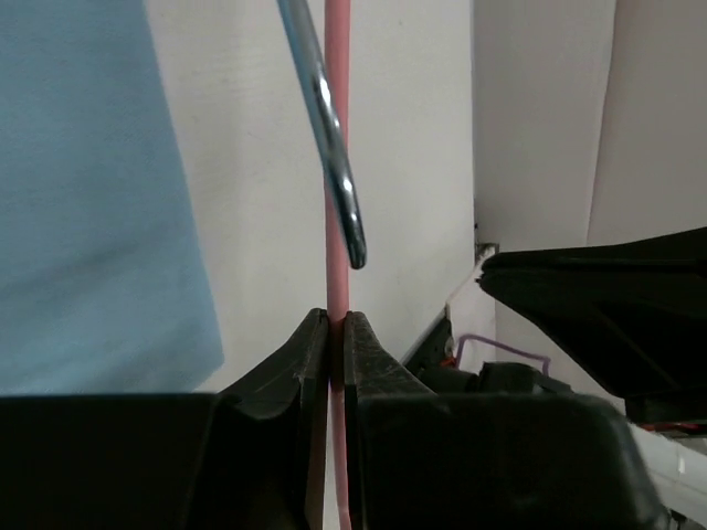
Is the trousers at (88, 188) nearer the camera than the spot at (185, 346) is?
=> Yes
